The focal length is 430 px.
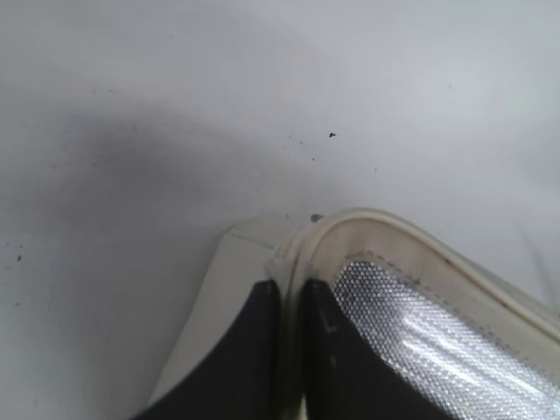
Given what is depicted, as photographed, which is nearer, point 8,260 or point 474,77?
point 8,260

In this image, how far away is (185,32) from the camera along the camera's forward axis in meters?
0.271

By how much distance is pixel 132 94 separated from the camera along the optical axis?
265 millimetres

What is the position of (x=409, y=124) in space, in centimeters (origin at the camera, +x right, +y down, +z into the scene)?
(9.0, -4.9, 29.9)

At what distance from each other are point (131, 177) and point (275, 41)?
12.6cm

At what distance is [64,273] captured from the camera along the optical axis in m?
0.252

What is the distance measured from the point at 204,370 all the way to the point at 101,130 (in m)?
0.218

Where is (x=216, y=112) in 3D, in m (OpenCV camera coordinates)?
(-0.040, -0.053, 0.274)

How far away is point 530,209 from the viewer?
1.044 ft

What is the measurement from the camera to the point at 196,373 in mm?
75

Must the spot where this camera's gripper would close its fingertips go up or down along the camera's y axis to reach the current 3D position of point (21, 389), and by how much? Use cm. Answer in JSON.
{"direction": "down", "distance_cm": 7.7}

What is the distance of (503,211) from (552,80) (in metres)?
0.106

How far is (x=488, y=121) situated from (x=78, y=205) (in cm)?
28.1

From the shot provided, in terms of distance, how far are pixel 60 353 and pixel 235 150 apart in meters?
0.158

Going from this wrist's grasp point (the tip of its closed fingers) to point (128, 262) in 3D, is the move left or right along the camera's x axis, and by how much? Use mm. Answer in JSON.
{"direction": "left", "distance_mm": 94}

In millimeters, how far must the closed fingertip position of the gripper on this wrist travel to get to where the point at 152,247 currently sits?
164

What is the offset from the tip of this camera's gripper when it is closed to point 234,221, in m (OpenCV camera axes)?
(-0.032, -0.019, 0.154)

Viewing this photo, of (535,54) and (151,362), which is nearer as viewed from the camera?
(151,362)

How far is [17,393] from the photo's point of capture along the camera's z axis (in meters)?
0.251

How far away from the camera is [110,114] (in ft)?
0.858

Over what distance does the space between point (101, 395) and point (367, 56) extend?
0.273 metres

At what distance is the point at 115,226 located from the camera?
258 millimetres

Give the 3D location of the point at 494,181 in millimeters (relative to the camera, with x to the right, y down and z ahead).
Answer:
(154, -10, 312)

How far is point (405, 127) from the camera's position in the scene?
298 millimetres

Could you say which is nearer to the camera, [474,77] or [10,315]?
[10,315]
